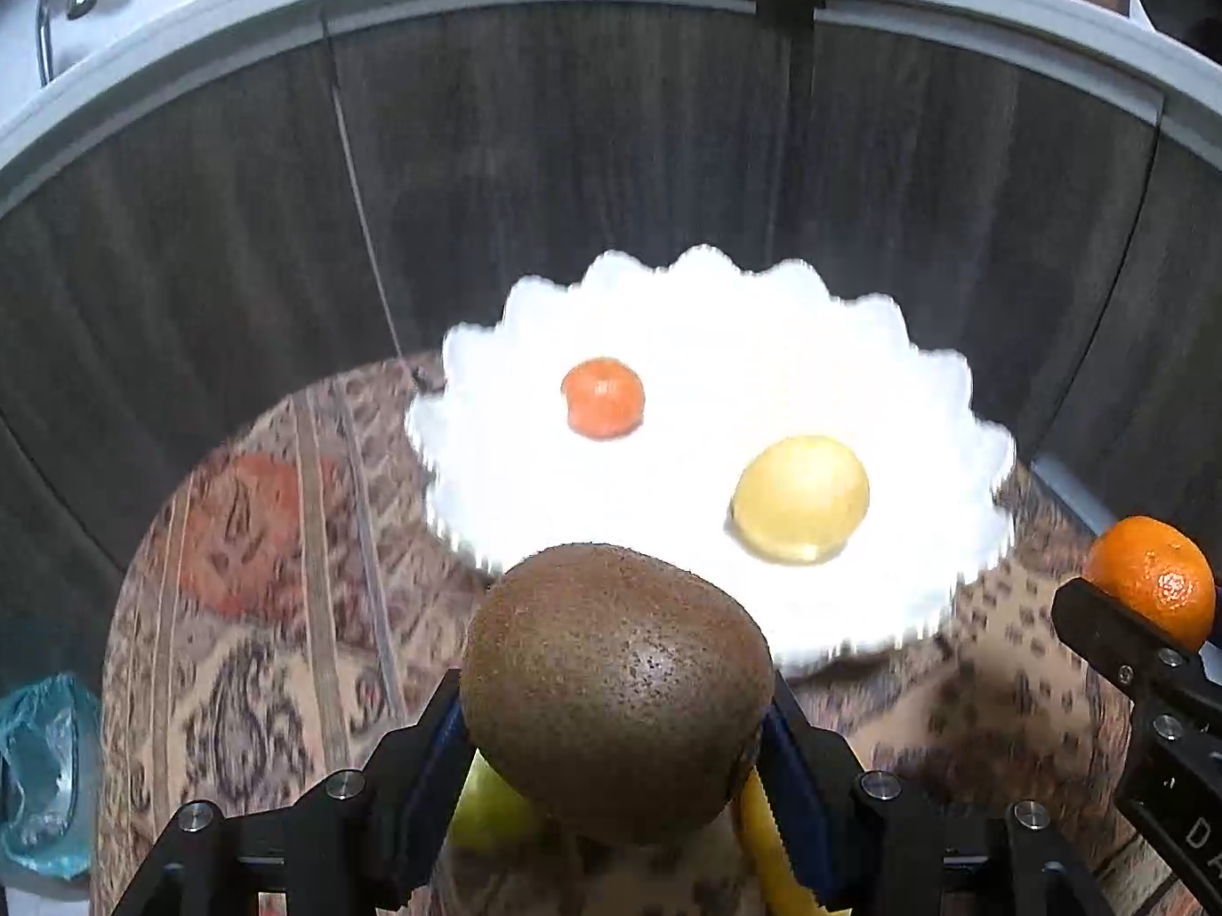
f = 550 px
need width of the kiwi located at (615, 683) about 5.7 cm
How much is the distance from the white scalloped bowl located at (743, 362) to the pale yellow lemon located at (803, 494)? about 14.6 cm
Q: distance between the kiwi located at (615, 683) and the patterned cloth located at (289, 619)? about 22.0 cm
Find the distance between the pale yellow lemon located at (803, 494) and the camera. about 21.3 cm
